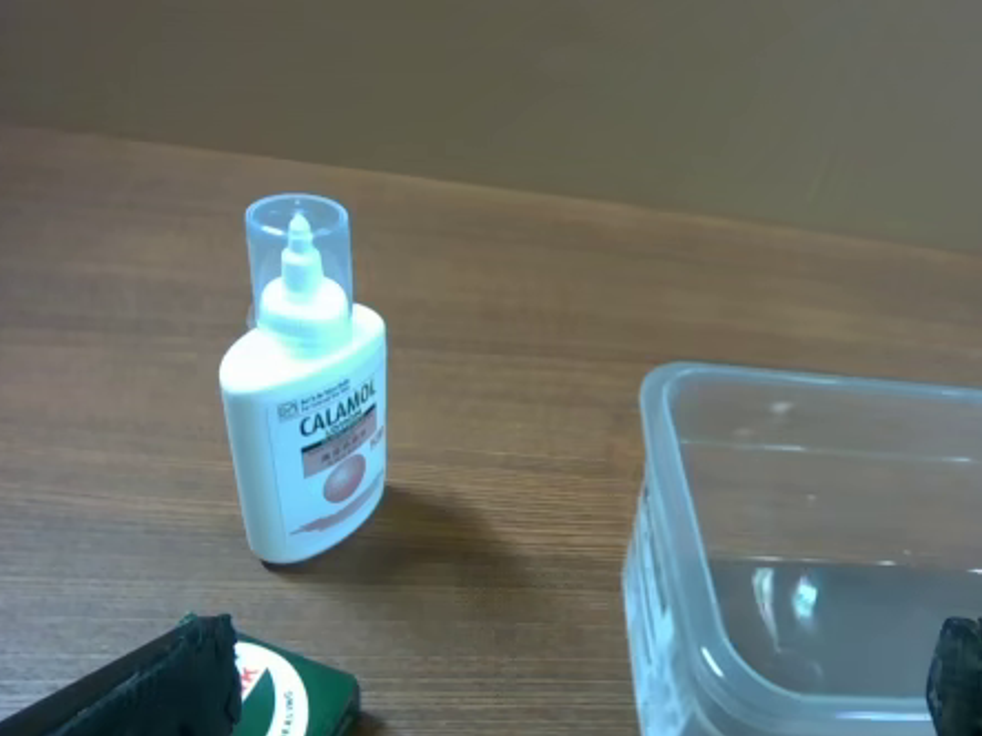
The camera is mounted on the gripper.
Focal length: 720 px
(1) Sorting detections by x descending, would the white calamine bottle at column 307, row 400 come before or after an object sitting exactly at the image centre?
Options: after | before
Solution: after
(2) The white calamine bottle at column 307, row 400 would end up on which side, right or left, if the picture were turned through 360°?
Options: left | right
Solution: left
(3) A hand reaching in from which edge of the photo is less likely to knock the green box at column 289, row 710, right or left?
Options: left | right
Solution: right
